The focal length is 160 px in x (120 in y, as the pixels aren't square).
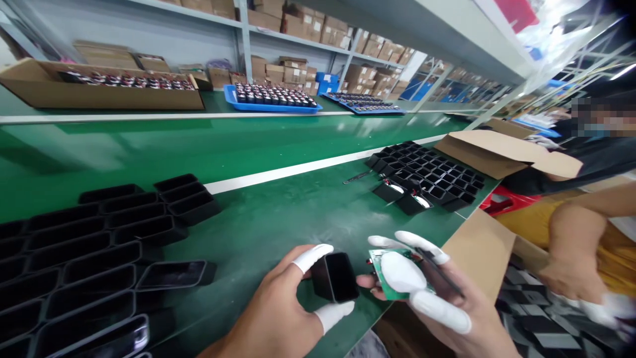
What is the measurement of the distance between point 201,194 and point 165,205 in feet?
0.15

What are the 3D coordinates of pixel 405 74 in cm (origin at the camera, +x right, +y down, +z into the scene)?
(226.3, -343.1, 388.2)

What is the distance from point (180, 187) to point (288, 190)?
189mm

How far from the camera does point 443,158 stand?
0.57 m

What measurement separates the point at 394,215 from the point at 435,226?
4.01 inches

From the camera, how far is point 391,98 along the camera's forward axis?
4.31 m

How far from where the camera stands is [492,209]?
1.59 m

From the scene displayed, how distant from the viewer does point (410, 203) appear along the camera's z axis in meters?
0.39

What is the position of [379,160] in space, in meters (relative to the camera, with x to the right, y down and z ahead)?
(0.192, -0.067, 0.468)

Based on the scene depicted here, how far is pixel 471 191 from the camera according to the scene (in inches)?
16.95

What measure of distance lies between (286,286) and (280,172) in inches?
12.06

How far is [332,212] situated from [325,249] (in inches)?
5.87

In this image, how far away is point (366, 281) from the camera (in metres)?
0.16

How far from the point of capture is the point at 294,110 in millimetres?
729

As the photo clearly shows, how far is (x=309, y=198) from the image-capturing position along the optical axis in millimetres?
356

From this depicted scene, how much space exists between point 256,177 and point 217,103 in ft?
1.93

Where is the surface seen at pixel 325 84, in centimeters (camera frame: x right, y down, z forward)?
(20.1, -238.5, 298.5)

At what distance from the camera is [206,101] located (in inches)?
25.96
